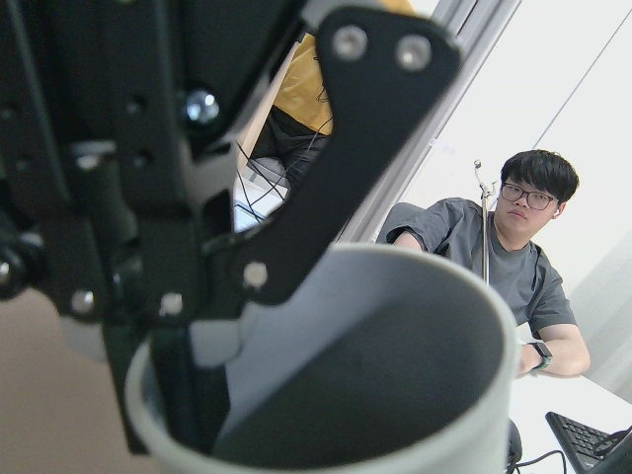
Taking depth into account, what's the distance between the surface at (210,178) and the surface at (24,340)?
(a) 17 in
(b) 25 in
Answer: (a)
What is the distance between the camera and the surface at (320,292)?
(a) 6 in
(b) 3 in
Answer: (a)
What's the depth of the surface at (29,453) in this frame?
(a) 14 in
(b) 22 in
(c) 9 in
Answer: (a)
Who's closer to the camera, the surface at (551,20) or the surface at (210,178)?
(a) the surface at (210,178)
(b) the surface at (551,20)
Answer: (a)
